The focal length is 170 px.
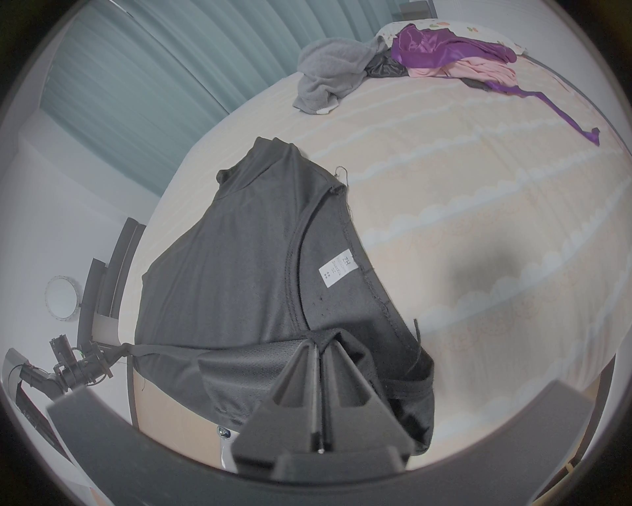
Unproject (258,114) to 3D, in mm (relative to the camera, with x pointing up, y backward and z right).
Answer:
(491, -484, -204)

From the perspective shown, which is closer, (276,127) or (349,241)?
(349,241)

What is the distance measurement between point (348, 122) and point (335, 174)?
0.122m

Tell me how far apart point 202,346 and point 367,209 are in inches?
9.55

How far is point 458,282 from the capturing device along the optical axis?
9.9 cm

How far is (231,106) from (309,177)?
1557 mm

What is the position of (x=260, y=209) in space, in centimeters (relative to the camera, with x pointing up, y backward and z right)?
(5.8, -21.6, -7.3)

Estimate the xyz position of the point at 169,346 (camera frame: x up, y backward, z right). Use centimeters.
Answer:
(-14.8, -19.8, -23.4)

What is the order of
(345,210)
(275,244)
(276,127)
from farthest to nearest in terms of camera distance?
(276,127), (275,244), (345,210)

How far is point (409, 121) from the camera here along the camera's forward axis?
17.5cm

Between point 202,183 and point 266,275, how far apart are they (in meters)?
0.429

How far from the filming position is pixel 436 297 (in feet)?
0.337

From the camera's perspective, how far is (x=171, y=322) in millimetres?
224

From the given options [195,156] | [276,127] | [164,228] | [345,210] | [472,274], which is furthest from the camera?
[195,156]

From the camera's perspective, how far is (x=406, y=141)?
165mm

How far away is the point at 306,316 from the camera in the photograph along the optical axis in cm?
13.7

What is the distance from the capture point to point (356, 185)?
171 mm

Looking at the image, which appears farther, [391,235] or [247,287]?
[247,287]

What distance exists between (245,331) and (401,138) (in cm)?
27.8

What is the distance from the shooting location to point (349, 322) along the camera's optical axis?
0.121 meters

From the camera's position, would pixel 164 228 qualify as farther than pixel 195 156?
No

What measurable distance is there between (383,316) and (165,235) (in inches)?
23.66

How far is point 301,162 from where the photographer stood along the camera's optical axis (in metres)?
0.203
